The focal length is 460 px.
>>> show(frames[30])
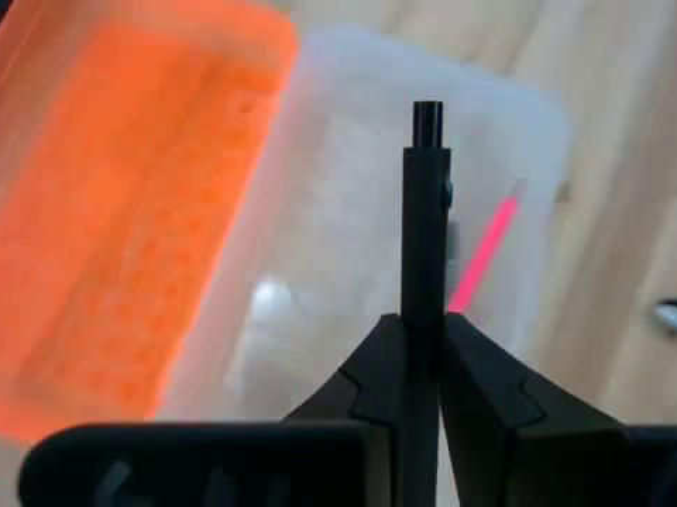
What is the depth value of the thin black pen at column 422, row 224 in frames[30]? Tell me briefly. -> 9.3 centimeters, roughly.
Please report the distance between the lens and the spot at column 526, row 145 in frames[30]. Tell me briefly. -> Roughly 24.0 centimeters from the viewpoint.
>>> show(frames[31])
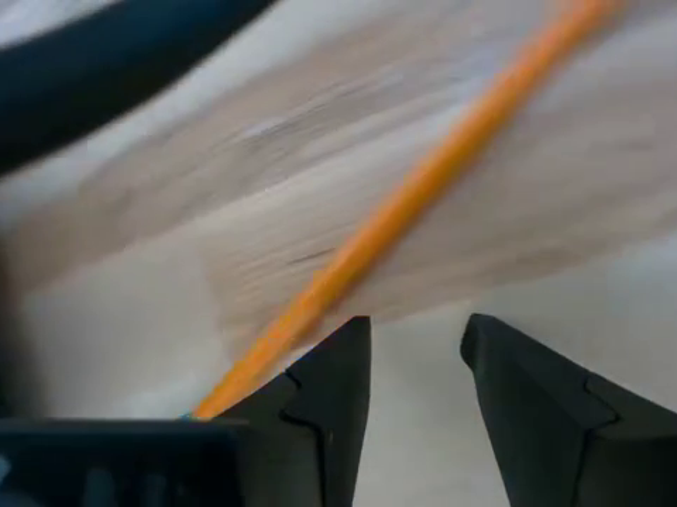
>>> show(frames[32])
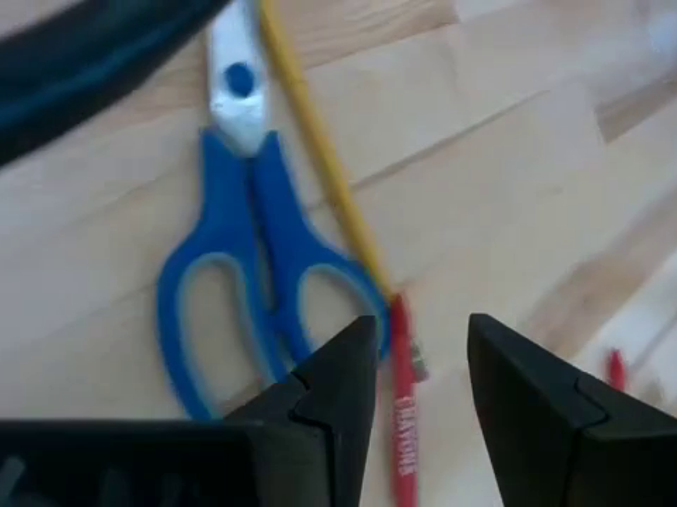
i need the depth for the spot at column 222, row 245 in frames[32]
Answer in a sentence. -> The depth is 14.9 centimeters.
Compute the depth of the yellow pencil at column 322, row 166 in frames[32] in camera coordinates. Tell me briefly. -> Maybe 16.7 centimeters.
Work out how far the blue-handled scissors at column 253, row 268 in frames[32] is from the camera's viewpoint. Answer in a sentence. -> It's about 15.3 centimeters away.
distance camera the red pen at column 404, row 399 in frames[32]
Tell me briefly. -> Close to 18.0 centimeters.
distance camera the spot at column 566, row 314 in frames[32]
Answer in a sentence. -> I'd estimate 23.0 centimeters.
